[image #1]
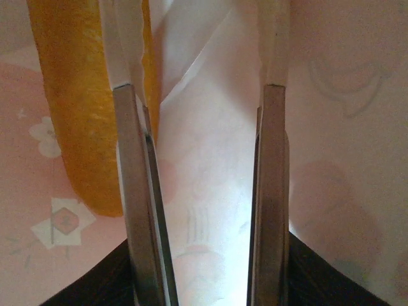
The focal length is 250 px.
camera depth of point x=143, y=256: 76 millimetres
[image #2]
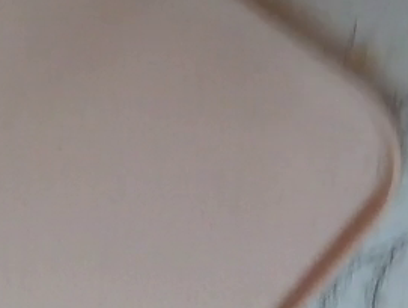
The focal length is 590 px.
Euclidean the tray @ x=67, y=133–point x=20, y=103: 31 millimetres
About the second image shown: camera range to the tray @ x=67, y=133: 275 millimetres
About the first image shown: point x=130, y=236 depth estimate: 78 millimetres
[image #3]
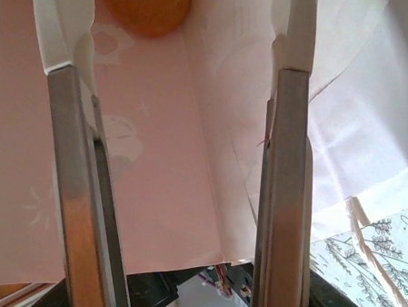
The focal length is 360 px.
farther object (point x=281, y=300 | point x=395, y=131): Point x=395, y=131
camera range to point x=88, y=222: 78 millimetres
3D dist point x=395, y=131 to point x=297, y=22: 118 millimetres
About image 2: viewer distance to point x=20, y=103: 284 millimetres
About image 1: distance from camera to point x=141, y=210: 79 millimetres
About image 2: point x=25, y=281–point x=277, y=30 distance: 173 millimetres
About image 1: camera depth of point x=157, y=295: 75 millimetres
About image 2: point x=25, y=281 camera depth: 290 millimetres
